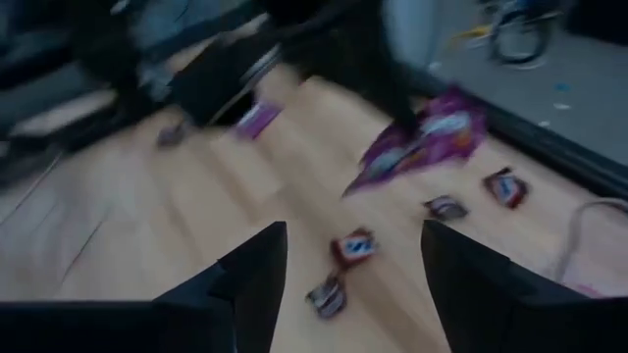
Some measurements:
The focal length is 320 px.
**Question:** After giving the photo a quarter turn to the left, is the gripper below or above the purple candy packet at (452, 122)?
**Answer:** below

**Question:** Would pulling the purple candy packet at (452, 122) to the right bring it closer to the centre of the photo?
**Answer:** no

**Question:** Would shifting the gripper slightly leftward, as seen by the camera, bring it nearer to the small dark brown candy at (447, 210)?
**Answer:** no

